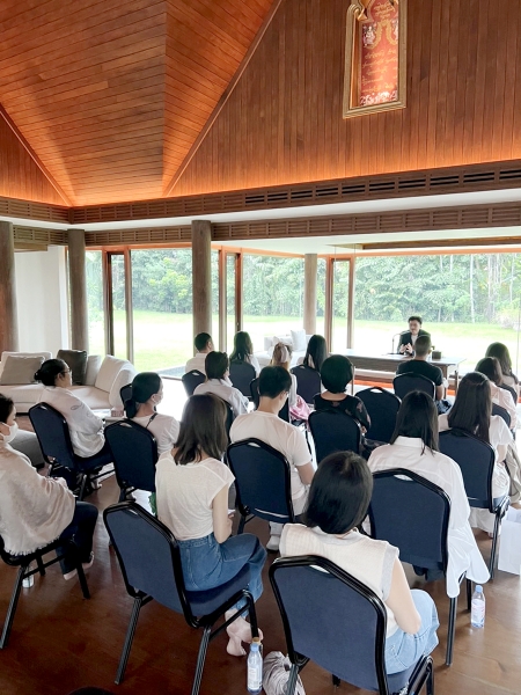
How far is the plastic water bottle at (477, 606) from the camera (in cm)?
238.7
